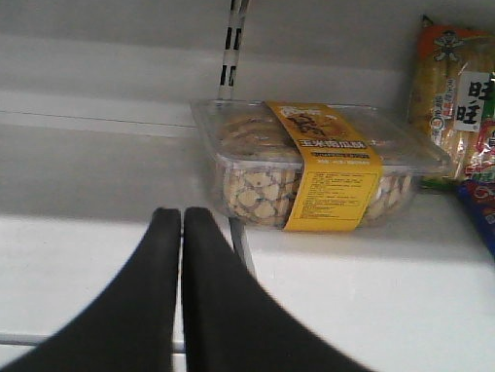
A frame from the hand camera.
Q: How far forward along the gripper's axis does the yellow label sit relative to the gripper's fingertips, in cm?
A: about 29.0 cm
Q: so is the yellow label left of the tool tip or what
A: no
